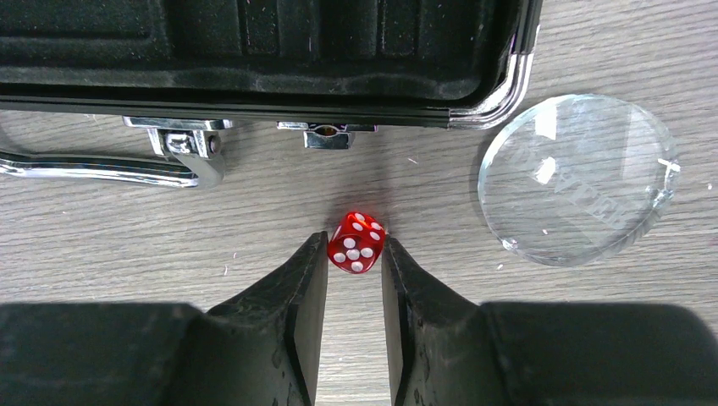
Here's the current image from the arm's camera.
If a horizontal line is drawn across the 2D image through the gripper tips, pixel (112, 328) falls below it.
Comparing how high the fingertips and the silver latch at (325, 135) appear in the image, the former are lower.
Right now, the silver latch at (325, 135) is 0.060 m from the gripper tips.
